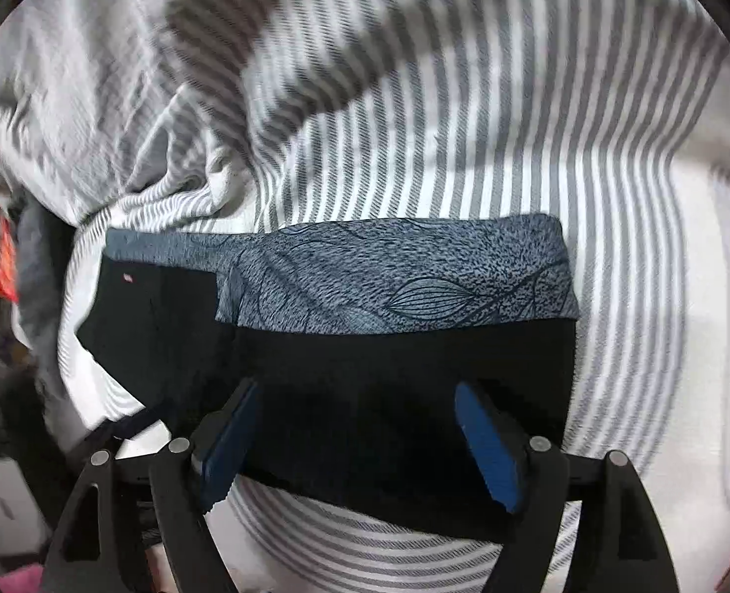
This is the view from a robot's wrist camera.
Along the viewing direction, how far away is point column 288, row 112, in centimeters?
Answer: Its depth is about 20.0 centimeters.
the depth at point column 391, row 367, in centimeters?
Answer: The depth is 14.7 centimeters.
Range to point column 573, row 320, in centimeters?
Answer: 11.9 centimeters from the camera.
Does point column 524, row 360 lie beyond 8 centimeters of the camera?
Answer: Yes
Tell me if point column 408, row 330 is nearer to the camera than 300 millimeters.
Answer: Yes
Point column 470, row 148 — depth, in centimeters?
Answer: Roughly 18.3 centimeters.
